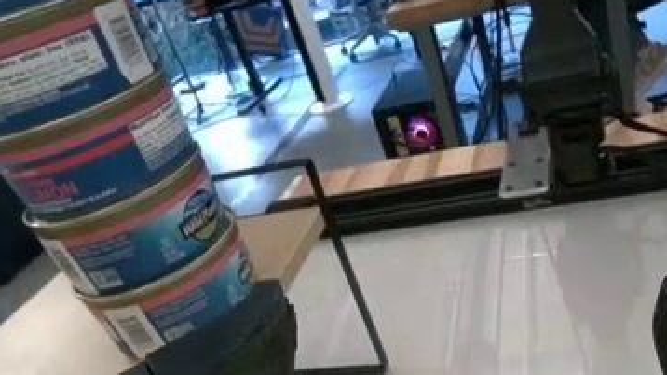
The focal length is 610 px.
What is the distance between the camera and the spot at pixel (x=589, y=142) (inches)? About 21.9 in.
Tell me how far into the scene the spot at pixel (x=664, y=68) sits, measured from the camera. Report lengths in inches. Somewhere near 87.7 in.
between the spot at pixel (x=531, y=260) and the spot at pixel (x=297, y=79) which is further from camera The spot at pixel (x=297, y=79) is further away.
